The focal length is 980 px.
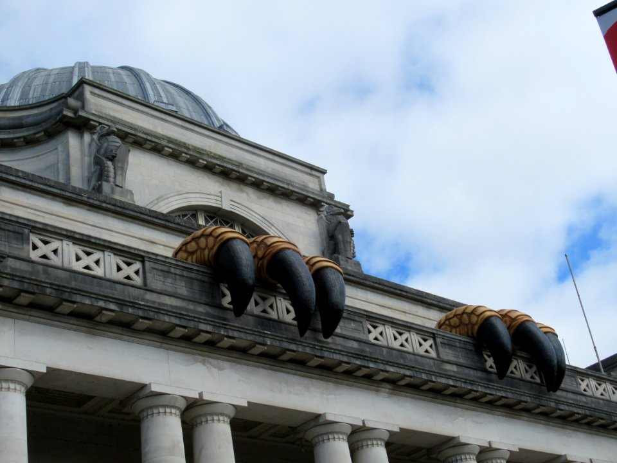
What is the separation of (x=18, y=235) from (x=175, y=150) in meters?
18.2

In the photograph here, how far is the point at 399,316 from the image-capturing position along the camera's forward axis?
119 ft

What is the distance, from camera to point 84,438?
23875mm

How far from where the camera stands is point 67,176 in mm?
34906

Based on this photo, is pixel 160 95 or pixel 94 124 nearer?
pixel 94 124

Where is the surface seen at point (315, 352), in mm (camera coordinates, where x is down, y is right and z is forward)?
(2941, 179, 23734)

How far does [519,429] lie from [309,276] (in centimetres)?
878

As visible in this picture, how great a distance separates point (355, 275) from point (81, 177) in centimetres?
1033

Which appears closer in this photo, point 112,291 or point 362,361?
point 112,291

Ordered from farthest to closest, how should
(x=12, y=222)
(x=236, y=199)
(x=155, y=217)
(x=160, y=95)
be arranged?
(x=160, y=95), (x=236, y=199), (x=155, y=217), (x=12, y=222)

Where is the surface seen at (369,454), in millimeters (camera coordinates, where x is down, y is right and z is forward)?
(5607, 1525, 24547)

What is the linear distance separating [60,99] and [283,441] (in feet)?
59.4

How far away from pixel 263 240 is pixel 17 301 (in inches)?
278

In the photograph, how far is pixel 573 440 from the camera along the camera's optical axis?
2992 centimetres

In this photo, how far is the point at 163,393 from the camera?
21.1 m

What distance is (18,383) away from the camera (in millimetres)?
19156

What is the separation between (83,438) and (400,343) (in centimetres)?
871

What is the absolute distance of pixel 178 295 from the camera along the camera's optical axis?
2214 centimetres

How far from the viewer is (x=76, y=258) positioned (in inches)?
834

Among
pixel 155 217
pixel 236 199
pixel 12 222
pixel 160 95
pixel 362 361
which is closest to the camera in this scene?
pixel 12 222

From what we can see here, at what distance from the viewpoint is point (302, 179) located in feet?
141

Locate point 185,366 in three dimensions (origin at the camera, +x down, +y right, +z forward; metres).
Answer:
(3.01, -2.75, 21.83)

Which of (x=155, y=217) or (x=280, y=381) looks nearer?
(x=280, y=381)
